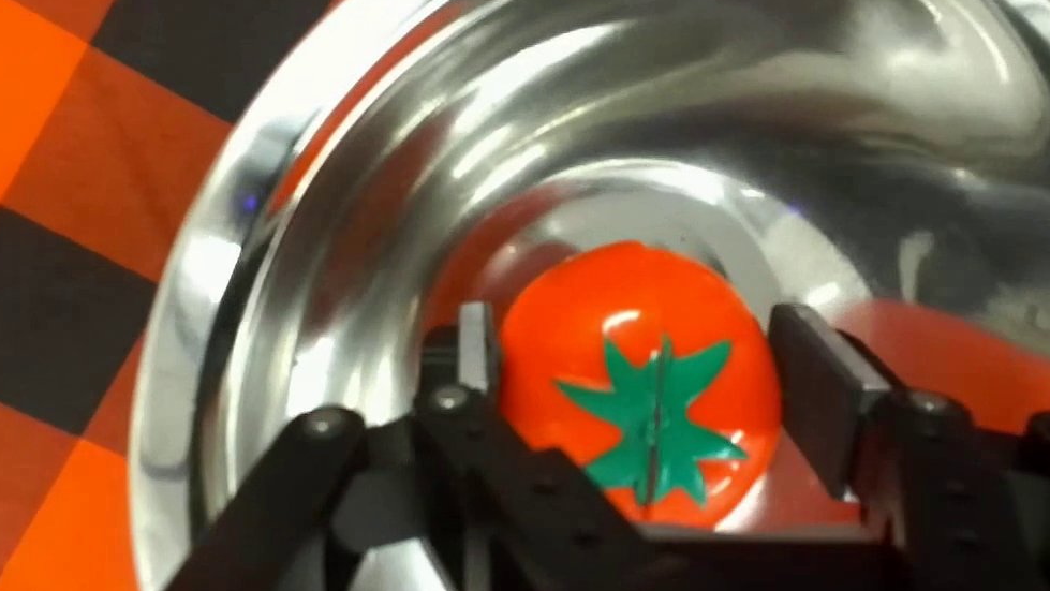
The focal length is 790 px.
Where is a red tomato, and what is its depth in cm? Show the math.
Location: (656, 349)
Edges: (525, 288), (769, 464)
Span in pixels = √((769 - 525)² + (464 - 288)²) = 301 px
Actual span ≈ 5.7 cm
Distance from the camera = focal length · actual span / span in pixels = 790 · 5.7 / 301 = 15.0 cm
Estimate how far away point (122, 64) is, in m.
0.176
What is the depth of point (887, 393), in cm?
12.7
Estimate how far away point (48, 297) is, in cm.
17.9
